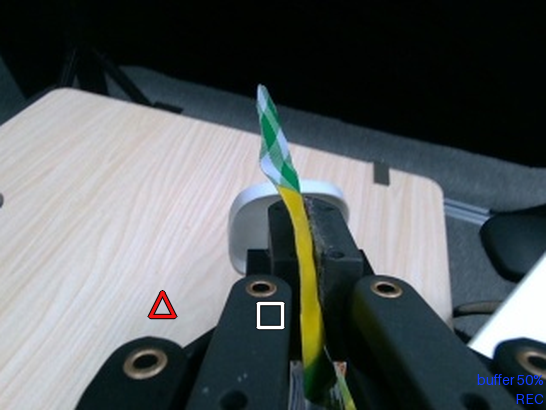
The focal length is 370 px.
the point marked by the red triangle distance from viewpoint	13.6 inches
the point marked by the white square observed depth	2.6 inches
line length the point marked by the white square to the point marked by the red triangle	12.2 inches
